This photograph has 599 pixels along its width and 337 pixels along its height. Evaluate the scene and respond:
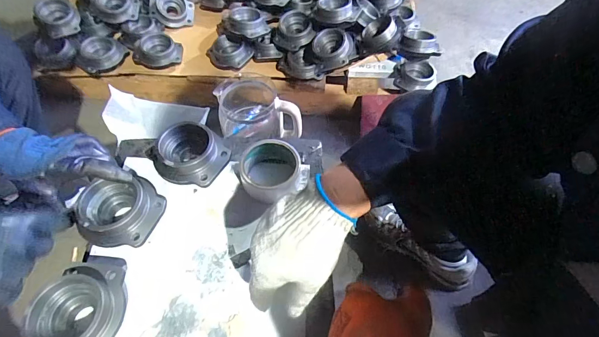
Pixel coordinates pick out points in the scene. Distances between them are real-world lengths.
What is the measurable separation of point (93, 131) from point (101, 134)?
26 millimetres

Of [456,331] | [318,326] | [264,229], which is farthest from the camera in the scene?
[456,331]

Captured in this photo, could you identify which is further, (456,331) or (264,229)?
(456,331)

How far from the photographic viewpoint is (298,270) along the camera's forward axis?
287mm

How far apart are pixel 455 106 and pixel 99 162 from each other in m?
0.444

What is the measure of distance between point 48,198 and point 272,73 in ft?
1.974

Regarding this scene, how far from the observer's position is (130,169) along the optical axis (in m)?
0.537

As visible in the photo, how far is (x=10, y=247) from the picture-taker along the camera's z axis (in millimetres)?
310

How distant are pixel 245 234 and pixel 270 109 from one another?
0.390 m

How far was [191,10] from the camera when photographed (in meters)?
1.024

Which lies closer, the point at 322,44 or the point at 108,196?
the point at 108,196

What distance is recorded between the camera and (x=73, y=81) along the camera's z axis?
3.095 feet

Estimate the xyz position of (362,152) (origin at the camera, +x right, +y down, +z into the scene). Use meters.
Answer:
(0.056, -0.014, 0.299)

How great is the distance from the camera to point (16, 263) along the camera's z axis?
1.034 ft

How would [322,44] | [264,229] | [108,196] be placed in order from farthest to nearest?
[322,44] → [108,196] → [264,229]

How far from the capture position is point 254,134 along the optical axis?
861mm

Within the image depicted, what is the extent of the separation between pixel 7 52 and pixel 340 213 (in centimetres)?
63.6

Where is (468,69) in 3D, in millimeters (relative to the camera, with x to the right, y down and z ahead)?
(565, -330, 1121)

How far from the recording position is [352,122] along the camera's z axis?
0.977 metres

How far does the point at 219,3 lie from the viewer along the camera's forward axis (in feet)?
3.381

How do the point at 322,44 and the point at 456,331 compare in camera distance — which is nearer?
the point at 456,331

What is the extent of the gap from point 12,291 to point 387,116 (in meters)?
0.392

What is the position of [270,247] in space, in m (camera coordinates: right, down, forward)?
(-0.025, 0.069, 0.290)
